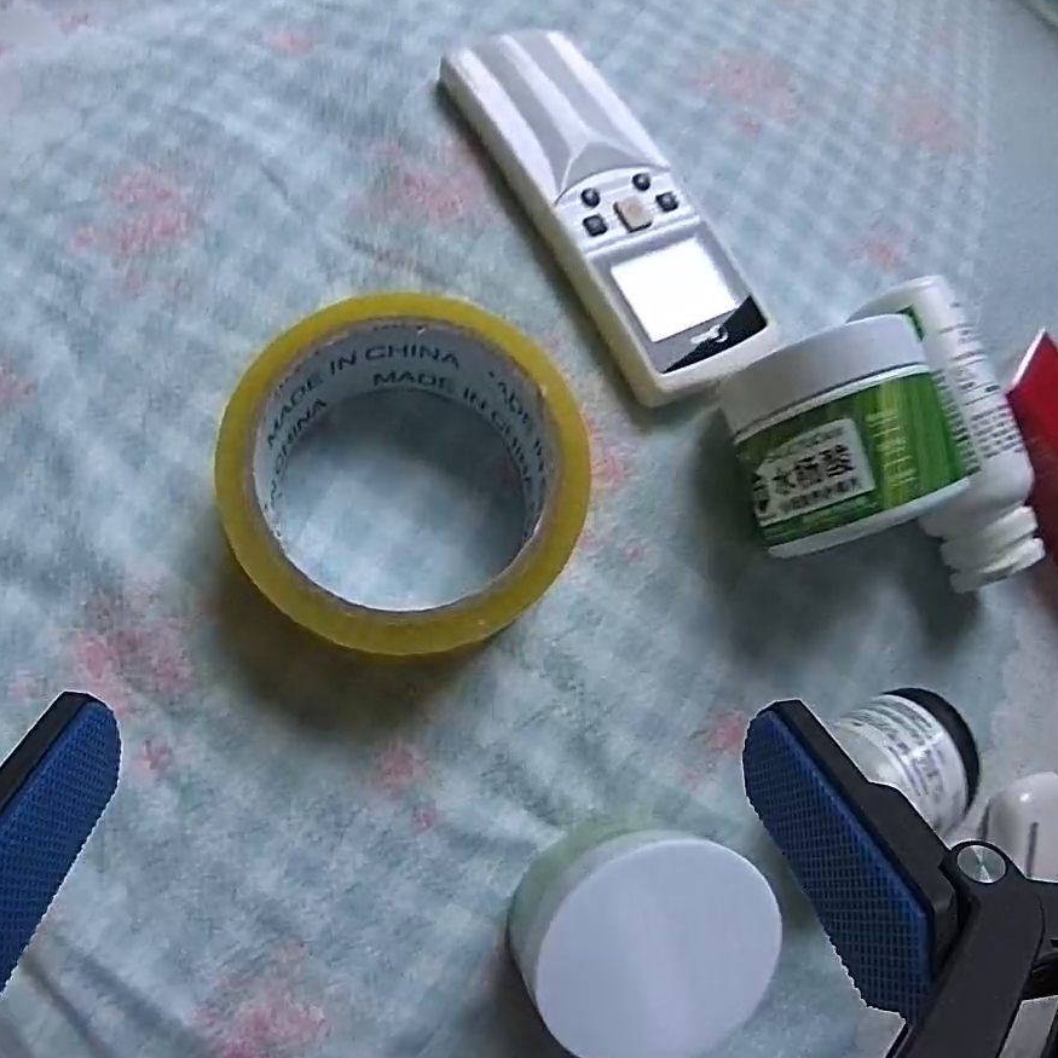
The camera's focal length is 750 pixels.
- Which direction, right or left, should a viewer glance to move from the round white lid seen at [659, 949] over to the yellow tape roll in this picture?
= left
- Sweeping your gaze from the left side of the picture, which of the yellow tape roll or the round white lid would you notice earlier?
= the yellow tape roll
